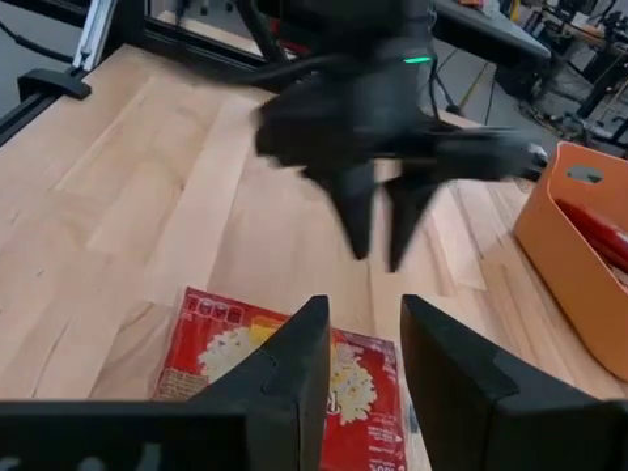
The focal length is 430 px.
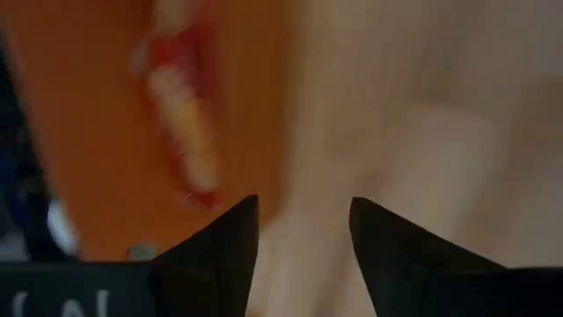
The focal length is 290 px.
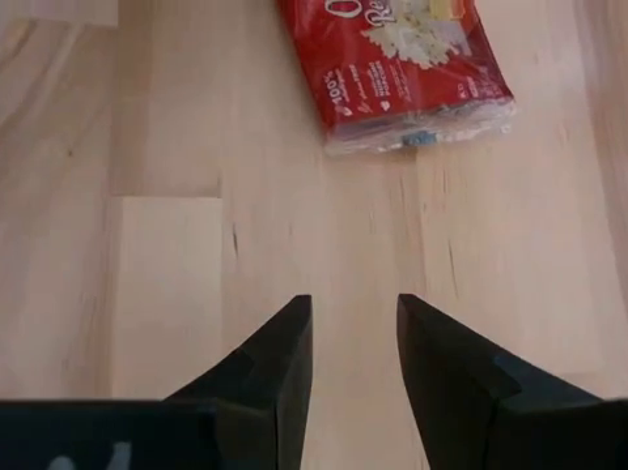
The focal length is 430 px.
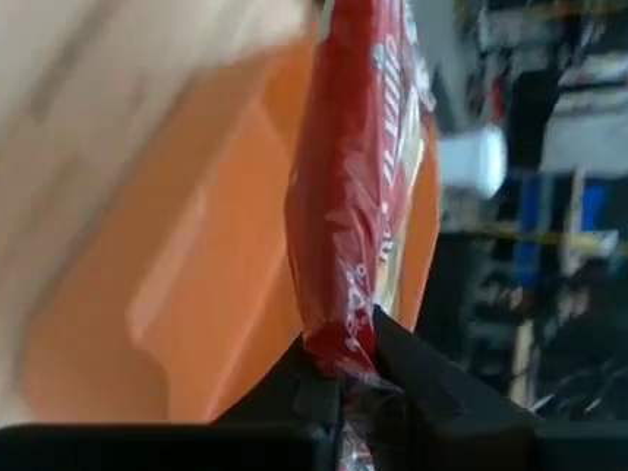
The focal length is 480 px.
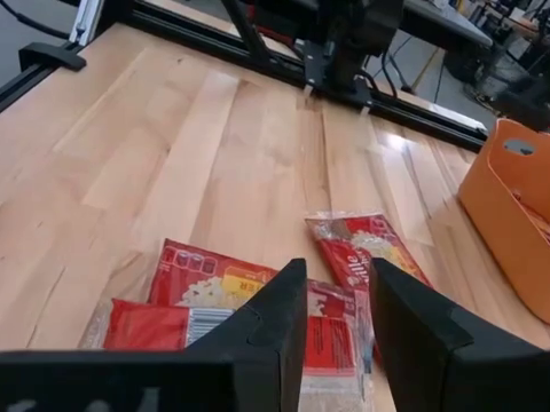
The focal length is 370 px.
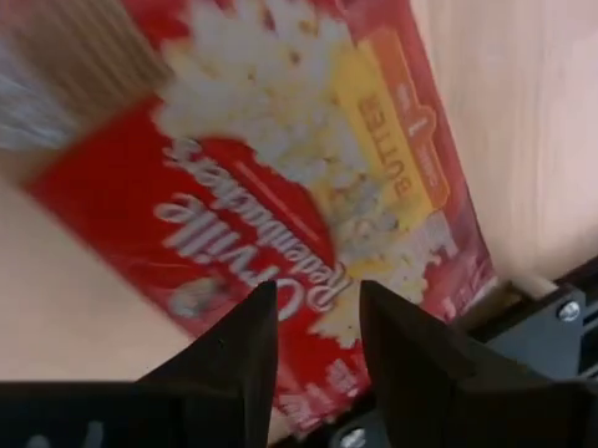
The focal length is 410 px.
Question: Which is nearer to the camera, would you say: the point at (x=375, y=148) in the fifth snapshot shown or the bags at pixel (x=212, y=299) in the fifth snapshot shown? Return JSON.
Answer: {"value": "bags at pixel (x=212, y=299) in the fifth snapshot shown"}

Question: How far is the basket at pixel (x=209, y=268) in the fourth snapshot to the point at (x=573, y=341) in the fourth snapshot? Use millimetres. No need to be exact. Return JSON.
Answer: {"value_mm": 2730}

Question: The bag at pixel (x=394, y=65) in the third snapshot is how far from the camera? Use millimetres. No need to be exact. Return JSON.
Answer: {"value_mm": 199}

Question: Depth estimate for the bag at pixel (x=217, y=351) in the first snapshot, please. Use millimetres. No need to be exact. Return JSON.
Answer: {"value_mm": 286}

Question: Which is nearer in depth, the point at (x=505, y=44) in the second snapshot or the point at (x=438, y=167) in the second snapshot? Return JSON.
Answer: {"value": "point at (x=505, y=44) in the second snapshot"}

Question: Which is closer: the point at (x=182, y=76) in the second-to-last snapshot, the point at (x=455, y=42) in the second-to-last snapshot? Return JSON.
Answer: {"value": "point at (x=182, y=76) in the second-to-last snapshot"}

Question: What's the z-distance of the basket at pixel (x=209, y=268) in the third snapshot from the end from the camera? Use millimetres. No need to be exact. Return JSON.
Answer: {"value_mm": 311}

